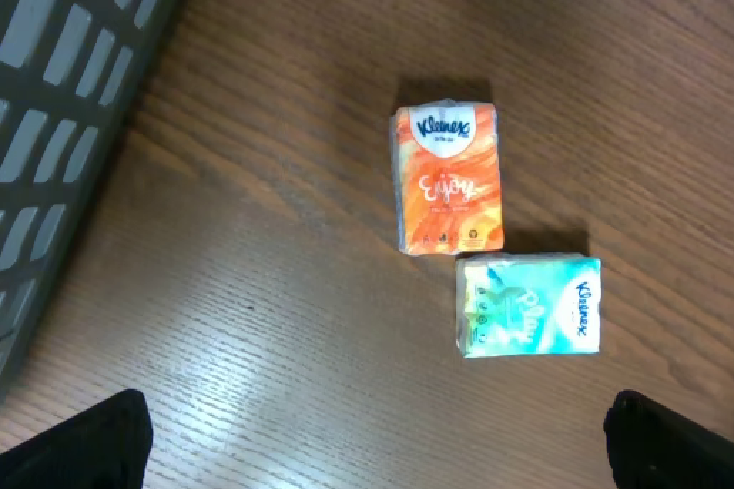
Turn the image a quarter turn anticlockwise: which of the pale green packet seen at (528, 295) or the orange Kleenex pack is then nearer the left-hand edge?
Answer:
the orange Kleenex pack
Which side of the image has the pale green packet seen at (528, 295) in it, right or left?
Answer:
right
